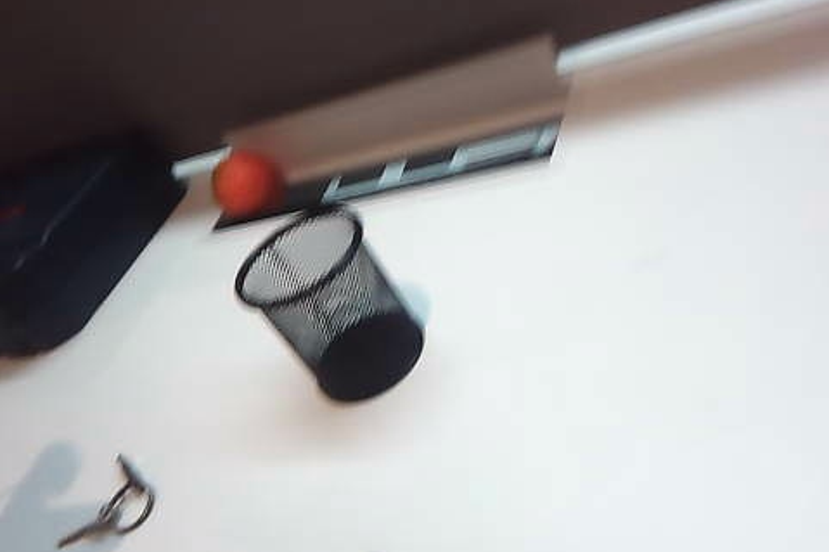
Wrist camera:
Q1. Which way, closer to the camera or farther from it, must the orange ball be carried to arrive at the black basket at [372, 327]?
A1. closer

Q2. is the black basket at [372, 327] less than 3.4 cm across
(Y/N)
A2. N

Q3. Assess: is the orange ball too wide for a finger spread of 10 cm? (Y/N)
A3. N

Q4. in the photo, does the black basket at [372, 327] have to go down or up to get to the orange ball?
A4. up

